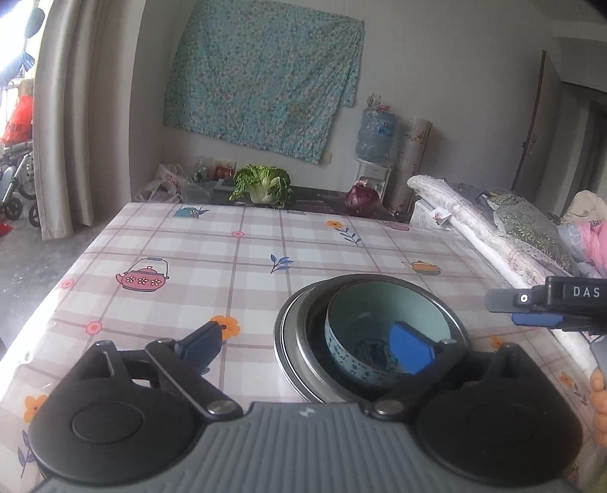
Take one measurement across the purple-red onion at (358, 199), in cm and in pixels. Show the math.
True span: about 8.9 cm
Endpoints: (348, 193), (375, 210)
Apparent span = sqrt((375 - 348)^2 + (210 - 193)^2) = 32 px
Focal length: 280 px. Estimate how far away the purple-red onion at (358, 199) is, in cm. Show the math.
Distance = focal length * true span / apparent span = 280 * 8.9 / 32 = 77.9 cm
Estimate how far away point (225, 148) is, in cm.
197.1
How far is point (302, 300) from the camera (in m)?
0.28
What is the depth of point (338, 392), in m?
0.19
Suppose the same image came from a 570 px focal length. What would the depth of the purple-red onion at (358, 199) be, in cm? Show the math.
Distance = focal length * true span / apparent span = 570 * 8.9 / 32 = 158.5 cm
